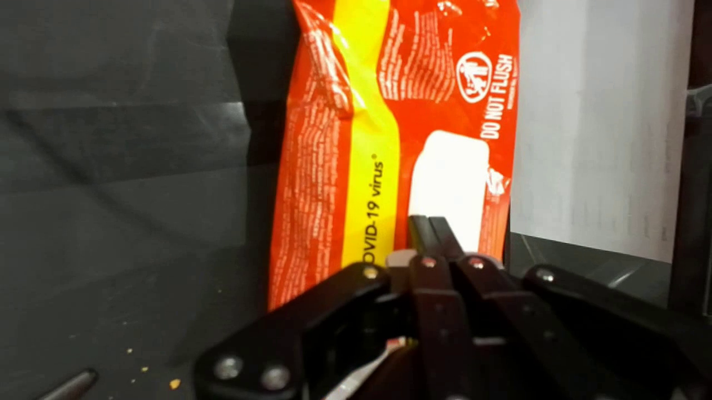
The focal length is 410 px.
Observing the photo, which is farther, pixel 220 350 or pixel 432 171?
pixel 432 171

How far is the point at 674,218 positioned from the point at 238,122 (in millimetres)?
286

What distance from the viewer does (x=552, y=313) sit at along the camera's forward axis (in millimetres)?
96

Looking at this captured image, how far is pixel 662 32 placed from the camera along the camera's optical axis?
0.256 metres

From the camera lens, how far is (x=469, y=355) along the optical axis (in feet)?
0.264

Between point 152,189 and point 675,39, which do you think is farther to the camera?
point 675,39

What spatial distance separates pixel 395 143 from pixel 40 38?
0.470ft

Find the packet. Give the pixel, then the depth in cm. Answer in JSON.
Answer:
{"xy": [320, 194], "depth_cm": 16.7}

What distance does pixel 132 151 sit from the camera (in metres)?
0.176

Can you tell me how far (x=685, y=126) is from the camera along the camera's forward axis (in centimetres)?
23.3

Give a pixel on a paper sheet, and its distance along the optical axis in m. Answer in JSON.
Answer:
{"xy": [596, 139], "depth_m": 0.312}

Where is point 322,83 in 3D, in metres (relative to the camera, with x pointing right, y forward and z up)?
(-0.013, 0.161, 0.046)

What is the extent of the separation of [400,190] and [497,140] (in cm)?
7.1

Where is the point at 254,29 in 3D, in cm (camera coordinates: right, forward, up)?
(-4.9, 19.4, 8.2)

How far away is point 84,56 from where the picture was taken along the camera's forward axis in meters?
0.163

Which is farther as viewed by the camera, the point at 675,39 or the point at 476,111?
the point at 675,39

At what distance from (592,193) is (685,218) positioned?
0.087 metres

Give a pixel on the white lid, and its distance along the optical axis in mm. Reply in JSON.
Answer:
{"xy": [453, 177], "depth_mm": 199}

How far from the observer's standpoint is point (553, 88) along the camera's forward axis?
33.2cm

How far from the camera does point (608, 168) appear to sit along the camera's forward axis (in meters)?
0.309
